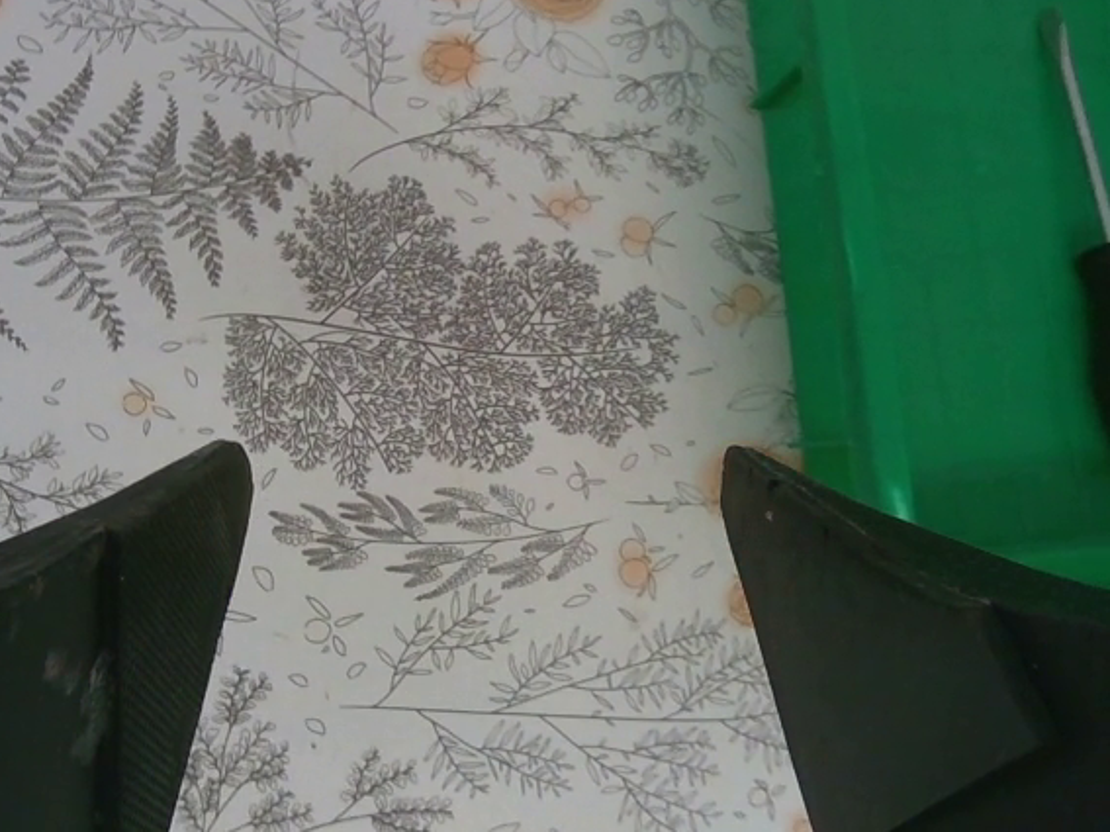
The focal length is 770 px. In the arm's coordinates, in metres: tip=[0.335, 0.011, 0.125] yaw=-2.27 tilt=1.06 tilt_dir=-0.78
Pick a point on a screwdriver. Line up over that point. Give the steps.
Screwdriver: at (1085, 147)
Going straight down, the gripper lands at: (438, 481)
Gap right in the image ≈ 0.259 m
Gap up in the image ≈ 0.134 m
Image right, in the arm's axes = (cos(yaw), sin(yaw)) = (cos(-2.27), sin(-2.27)) = (-0.644, -0.765)
Image up, in the arm's axes = (-sin(yaw), cos(yaw)) = (0.765, -0.644)
Move = gap right × image right + gap up × image up = 0.259 × (-0.644, -0.765) + 0.134 × (0.765, -0.644) = (-0.064, -0.284) m
Target = tip + move = (0.335, 0.011) + (-0.064, -0.284) = (0.271, -0.273) m
Length of the move = √((-0.064)² + (-0.284)²) = 0.291 m
Already lined up (within 0.02 m)? 0.291 ≥ 0.02, so no
